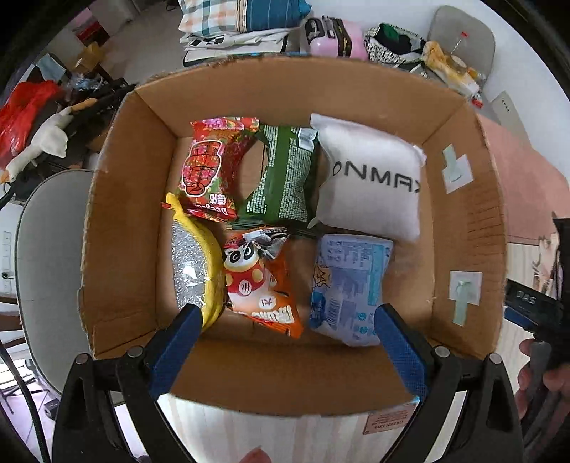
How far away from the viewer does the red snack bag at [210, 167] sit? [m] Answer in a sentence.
The depth is 0.195 m.
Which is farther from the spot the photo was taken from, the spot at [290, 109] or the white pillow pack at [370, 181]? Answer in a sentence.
The spot at [290, 109] lies farther out.
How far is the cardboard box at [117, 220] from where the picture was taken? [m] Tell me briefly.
Depth: 0.164 m.
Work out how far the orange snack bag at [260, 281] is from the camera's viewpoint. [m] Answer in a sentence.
Its depth is about 0.169 m.
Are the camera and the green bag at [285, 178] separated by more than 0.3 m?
No
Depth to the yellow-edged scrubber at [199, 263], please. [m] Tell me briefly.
Somewhere near 0.190 m.
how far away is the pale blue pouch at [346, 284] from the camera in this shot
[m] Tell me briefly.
Depth: 0.183 m.
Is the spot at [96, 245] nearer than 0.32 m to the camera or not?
Yes
